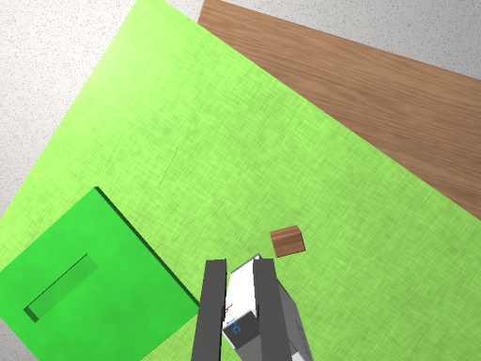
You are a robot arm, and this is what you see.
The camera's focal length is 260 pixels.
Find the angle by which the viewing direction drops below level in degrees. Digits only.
86
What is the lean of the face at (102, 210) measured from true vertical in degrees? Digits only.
90
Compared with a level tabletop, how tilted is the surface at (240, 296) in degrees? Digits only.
90
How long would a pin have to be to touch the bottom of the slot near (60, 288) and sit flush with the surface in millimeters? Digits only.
7
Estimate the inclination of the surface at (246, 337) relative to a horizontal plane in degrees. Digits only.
0
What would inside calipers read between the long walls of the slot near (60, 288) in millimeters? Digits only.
21
